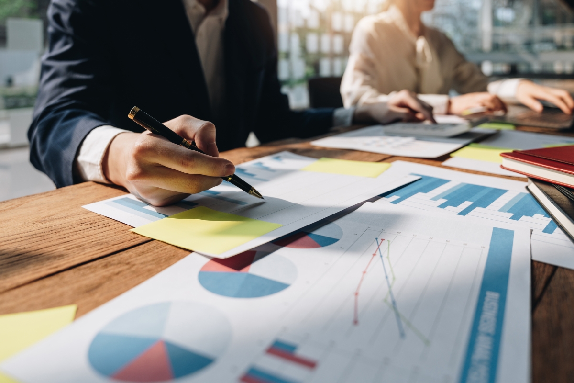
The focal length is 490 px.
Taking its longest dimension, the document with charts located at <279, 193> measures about 28.5 cm.
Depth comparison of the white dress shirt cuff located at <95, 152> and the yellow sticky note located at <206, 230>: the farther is the white dress shirt cuff.
